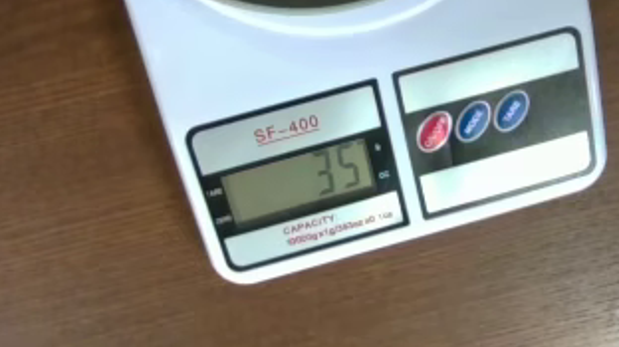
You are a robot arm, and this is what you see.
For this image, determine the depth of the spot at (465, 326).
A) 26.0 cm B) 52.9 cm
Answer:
A) 26.0 cm
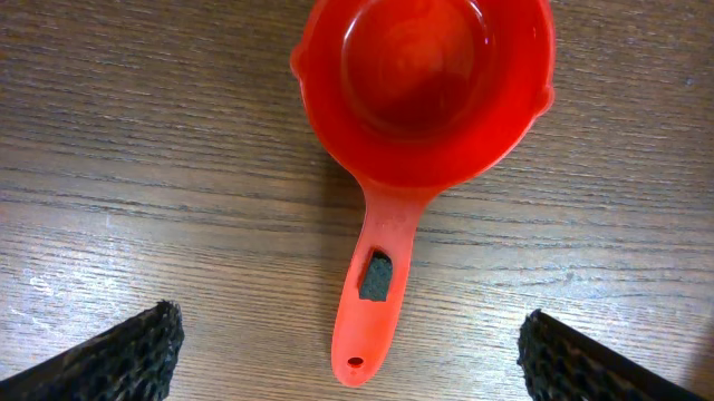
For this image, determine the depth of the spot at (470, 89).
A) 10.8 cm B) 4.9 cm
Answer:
A) 10.8 cm
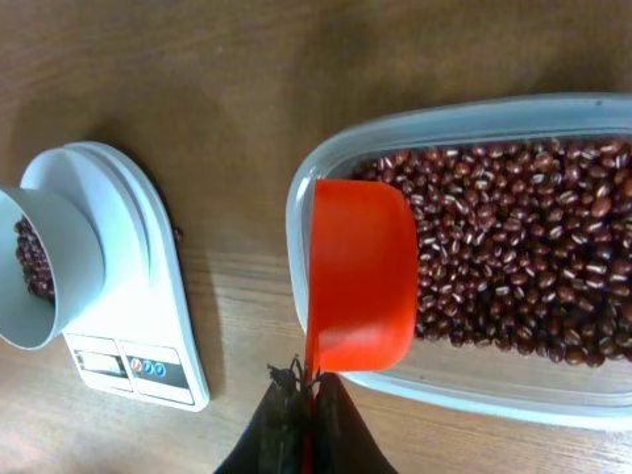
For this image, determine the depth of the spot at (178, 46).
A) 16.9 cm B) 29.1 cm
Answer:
B) 29.1 cm
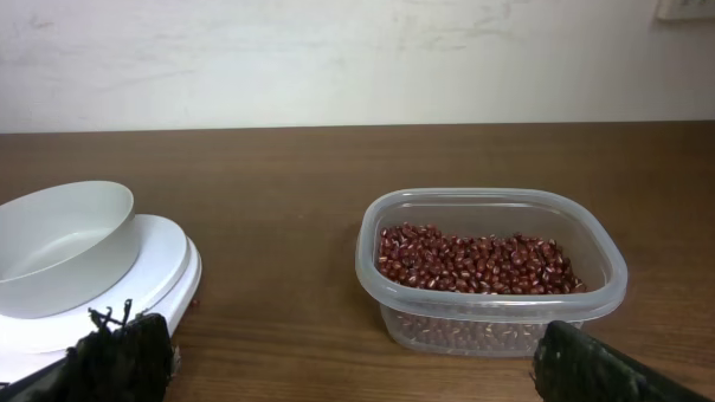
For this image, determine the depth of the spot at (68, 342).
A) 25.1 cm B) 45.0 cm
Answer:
A) 25.1 cm
